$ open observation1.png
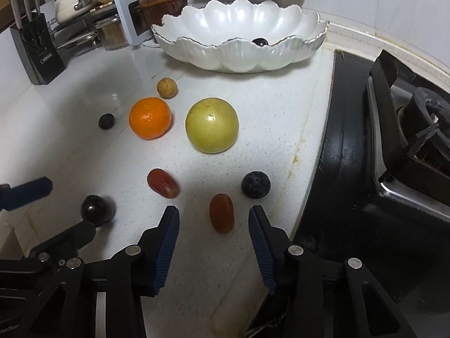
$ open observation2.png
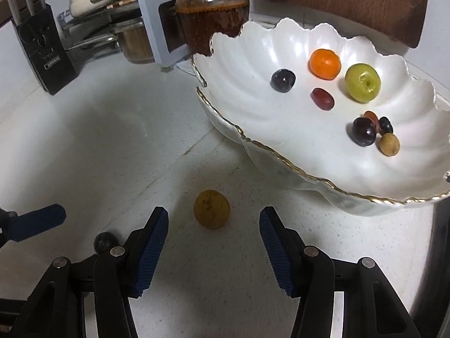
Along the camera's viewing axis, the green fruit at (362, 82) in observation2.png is 18 cm out.
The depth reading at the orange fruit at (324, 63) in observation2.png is 22 cm.
